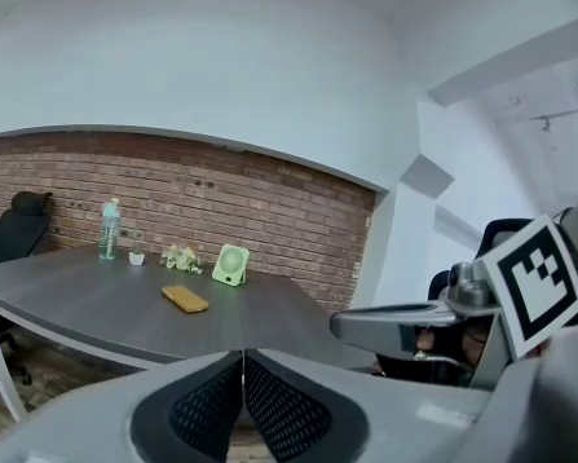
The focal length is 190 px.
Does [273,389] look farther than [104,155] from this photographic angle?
No

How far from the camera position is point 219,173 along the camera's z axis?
106.0cm

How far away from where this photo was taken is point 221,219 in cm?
107.1

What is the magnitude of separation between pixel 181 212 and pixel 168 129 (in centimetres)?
45.7

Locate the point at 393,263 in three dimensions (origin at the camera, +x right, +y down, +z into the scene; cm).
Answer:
(68.4, 19.1, 122.7)

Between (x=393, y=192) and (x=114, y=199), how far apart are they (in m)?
1.55

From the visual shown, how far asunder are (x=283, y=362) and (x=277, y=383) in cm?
1.5

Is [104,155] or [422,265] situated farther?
[422,265]

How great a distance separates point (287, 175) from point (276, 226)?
12.71 inches

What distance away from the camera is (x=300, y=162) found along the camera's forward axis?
1124mm

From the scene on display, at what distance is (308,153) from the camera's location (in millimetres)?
1073

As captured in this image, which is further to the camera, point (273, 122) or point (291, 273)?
point (291, 273)

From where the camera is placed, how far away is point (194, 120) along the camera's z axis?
878mm

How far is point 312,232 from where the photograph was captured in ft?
4.10

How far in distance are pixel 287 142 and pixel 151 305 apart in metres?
0.99

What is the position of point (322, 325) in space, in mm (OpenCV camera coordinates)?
(118, 300, 597)

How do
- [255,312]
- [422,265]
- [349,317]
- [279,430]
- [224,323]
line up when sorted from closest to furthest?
[279,430] → [349,317] → [224,323] → [255,312] → [422,265]

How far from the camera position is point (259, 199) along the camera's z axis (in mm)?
1137

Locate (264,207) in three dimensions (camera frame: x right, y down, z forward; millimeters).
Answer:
(-142, -143, 1148)

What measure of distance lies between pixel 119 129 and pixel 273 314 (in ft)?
4.12

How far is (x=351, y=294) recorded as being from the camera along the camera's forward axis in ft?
4.47

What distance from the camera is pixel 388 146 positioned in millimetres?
1264

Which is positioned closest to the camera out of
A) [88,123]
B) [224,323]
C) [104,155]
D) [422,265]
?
[224,323]
